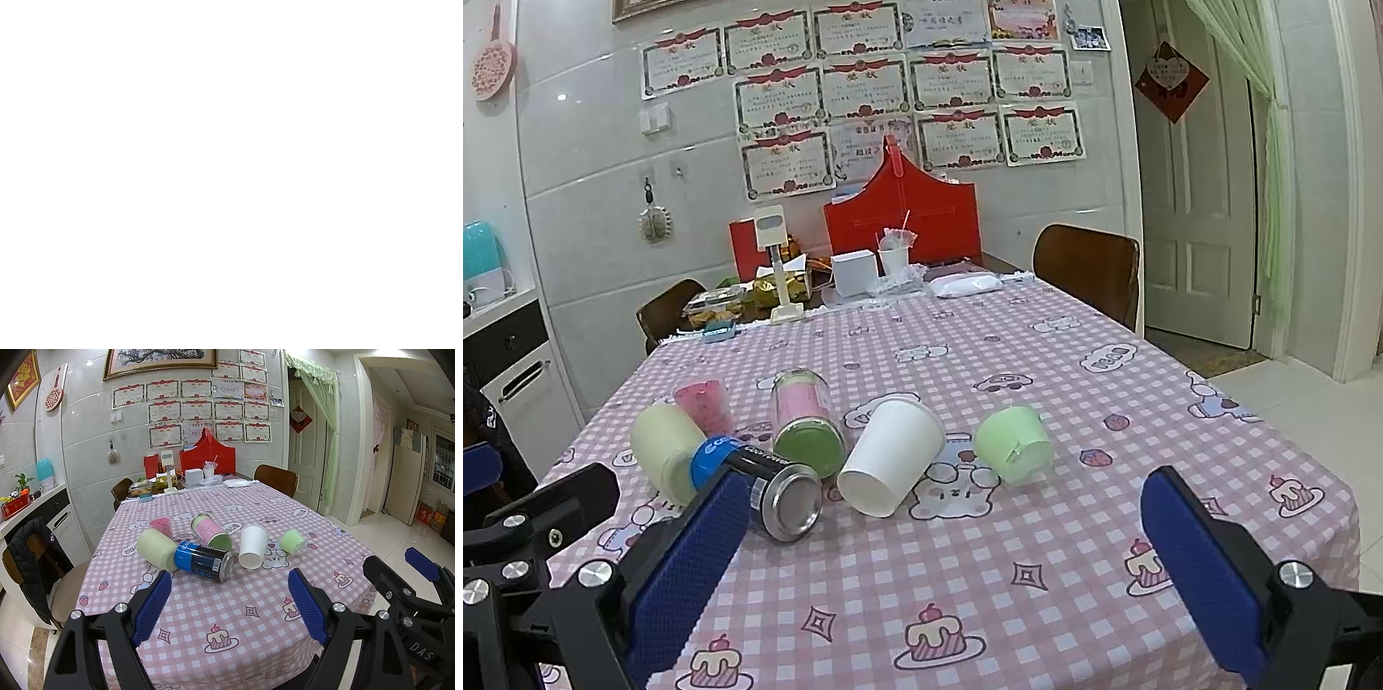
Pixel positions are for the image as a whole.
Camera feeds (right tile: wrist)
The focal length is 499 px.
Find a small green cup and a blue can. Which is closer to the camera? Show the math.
Small green cup: at (1015, 443), depth ~ 38.5 cm
Blue can: at (760, 483), depth ~ 34.6 cm
Depths: 34.6 < 38.5
Closer: blue can
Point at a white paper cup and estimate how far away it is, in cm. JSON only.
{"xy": [891, 456], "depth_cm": 38.7}
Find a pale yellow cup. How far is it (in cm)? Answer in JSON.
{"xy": [666, 447], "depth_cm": 39.7}
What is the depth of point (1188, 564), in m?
0.086
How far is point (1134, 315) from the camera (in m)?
1.005
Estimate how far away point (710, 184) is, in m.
1.371
